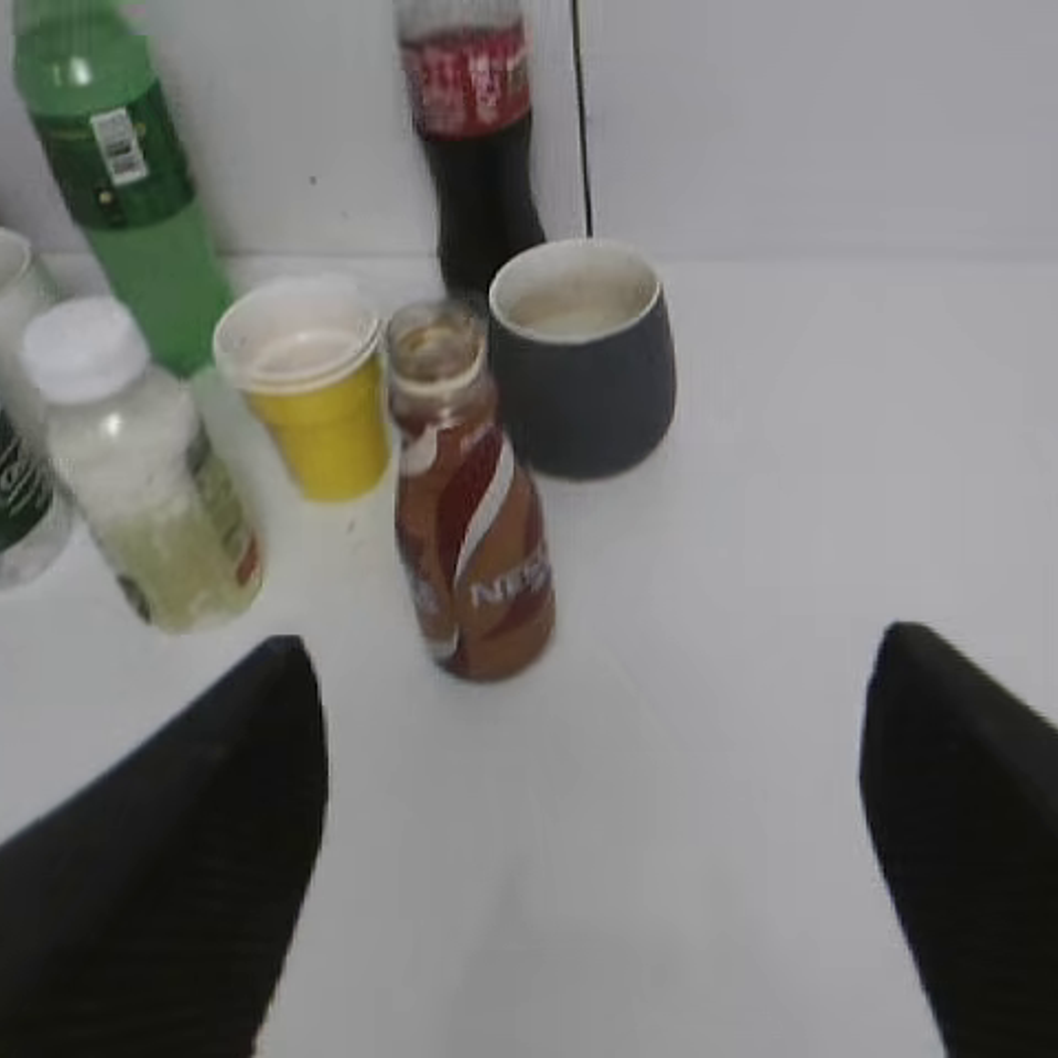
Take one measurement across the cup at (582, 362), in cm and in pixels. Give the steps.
Real size ≈ 11.0 cm
Opposite edges: (565, 240), (599, 476)
Apparent size = √((599 - 565)² + (476 - 240)²) = 238 px
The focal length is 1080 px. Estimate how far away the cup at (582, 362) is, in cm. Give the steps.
Distance = focal length · real size / apparent size = 1080 · 11.0 / 238 = 49.9 cm
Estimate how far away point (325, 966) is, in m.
0.36
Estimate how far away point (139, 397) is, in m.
0.39
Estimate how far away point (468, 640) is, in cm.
40.9
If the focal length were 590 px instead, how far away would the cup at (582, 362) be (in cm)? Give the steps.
Distance = focal length · real size / apparent size = 590 · 11.0 / 238 = 27.3 cm
